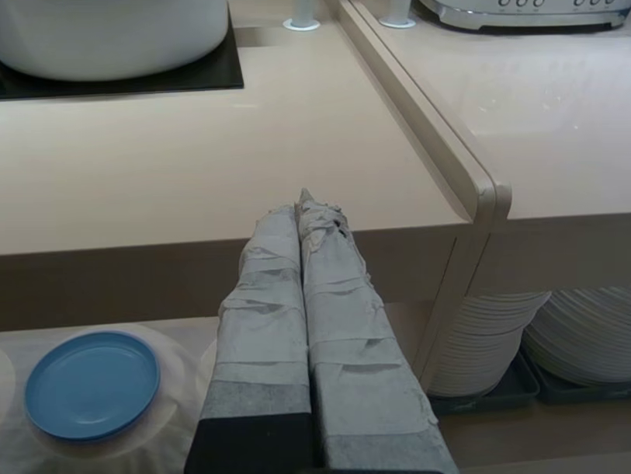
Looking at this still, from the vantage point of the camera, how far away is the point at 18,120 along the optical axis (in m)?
0.49

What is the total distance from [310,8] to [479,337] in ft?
1.72

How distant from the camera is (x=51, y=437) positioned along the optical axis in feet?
2.10

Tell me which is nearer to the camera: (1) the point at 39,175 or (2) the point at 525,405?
(1) the point at 39,175

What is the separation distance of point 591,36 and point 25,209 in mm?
784

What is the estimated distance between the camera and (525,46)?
72.4 centimetres

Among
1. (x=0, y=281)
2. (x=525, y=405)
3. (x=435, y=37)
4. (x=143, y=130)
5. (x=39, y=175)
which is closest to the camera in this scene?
(x=0, y=281)

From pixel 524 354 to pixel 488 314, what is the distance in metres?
0.25

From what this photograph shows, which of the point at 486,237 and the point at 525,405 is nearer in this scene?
the point at 486,237

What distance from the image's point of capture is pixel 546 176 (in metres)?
0.47

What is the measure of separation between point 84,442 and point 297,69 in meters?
0.57

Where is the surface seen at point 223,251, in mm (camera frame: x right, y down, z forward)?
(-71, 11, 378)

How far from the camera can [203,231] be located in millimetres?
381

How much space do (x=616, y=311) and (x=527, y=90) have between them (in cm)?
36.1

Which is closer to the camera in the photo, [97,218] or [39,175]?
[97,218]

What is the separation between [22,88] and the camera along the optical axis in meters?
0.54

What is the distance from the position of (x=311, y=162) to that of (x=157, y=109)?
19.1 cm

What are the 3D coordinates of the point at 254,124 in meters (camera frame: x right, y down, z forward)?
(-0.064, -0.116, 0.513)

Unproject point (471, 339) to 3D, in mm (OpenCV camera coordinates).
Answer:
(213, 142, 717)

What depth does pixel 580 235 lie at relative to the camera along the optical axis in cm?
44.3

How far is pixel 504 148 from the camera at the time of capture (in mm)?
509

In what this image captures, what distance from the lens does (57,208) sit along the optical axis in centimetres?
38.6

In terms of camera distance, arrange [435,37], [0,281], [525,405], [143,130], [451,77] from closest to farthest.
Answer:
1. [0,281]
2. [143,130]
3. [451,77]
4. [435,37]
5. [525,405]
